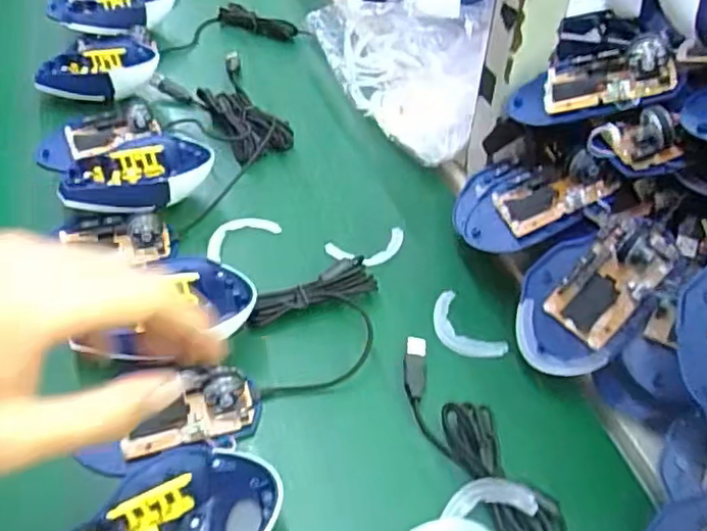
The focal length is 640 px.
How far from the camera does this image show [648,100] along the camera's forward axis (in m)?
0.394

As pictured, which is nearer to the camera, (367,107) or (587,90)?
(587,90)

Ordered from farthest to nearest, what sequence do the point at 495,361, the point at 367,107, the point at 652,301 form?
the point at 367,107 → the point at 495,361 → the point at 652,301

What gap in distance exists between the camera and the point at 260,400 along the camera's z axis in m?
0.409

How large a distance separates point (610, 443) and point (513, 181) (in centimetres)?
18.9

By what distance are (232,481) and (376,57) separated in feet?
1.634

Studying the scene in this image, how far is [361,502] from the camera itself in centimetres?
37.6

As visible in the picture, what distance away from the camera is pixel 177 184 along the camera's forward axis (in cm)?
49.8

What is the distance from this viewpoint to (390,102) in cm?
60.0

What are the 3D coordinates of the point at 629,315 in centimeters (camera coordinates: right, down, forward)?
(17.1, 3.1, 39.3)

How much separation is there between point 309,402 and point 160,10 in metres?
0.493

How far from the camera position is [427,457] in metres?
0.392

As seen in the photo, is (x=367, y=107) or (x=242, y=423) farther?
(x=367, y=107)

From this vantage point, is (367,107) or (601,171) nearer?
(601,171)

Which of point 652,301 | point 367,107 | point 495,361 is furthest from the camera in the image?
point 367,107

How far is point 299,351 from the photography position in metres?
0.456

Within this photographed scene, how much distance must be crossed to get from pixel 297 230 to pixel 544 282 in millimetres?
227

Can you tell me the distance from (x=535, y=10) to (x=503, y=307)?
0.673ft

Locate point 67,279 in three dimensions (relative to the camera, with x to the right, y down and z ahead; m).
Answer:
(-0.099, 0.005, 0.220)

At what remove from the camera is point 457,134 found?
0.546 metres

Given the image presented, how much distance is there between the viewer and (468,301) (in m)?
0.468

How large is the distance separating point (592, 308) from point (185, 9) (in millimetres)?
649

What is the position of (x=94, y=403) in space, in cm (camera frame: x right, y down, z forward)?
(-9.0, 4.8, 22.1)
